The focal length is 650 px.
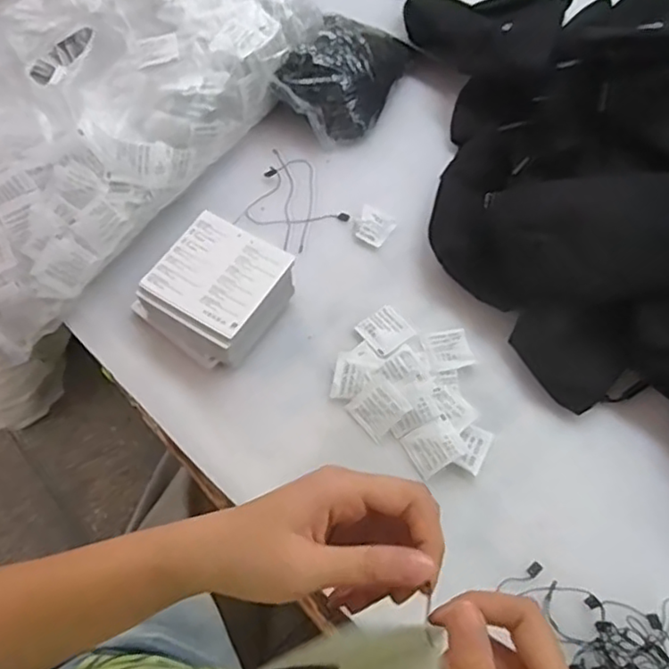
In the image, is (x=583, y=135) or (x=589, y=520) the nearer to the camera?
(x=589, y=520)

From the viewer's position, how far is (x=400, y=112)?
0.686 meters

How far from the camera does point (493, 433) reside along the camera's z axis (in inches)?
20.45

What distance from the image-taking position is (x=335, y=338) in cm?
57.1

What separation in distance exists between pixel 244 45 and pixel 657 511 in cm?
54.7

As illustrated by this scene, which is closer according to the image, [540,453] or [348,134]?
[540,453]

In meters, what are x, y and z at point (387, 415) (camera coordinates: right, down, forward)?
(0.043, 0.065, 0.528)

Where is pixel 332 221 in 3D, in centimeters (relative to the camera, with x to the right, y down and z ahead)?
(-0.2, -11.0, 63.4)

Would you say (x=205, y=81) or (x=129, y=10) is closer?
(x=205, y=81)

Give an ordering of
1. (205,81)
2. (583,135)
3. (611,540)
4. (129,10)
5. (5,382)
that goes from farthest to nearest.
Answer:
1. (5,382)
2. (129,10)
3. (205,81)
4. (583,135)
5. (611,540)

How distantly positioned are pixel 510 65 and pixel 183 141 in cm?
31.7

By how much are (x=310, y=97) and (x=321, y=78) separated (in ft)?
0.069

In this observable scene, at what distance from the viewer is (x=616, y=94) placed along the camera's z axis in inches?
20.56

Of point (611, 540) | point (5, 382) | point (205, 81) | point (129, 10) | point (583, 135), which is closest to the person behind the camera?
point (611, 540)

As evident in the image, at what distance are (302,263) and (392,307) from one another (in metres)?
0.097

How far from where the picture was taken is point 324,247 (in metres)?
0.623

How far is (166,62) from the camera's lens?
62.9 centimetres

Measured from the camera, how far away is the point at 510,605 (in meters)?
0.290

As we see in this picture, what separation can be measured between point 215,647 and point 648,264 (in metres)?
0.453

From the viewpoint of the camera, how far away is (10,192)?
56.5 centimetres

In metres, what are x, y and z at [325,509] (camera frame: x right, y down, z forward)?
(-0.004, 0.082, 0.305)

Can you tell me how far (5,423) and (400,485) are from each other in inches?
50.14

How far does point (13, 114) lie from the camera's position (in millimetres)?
581
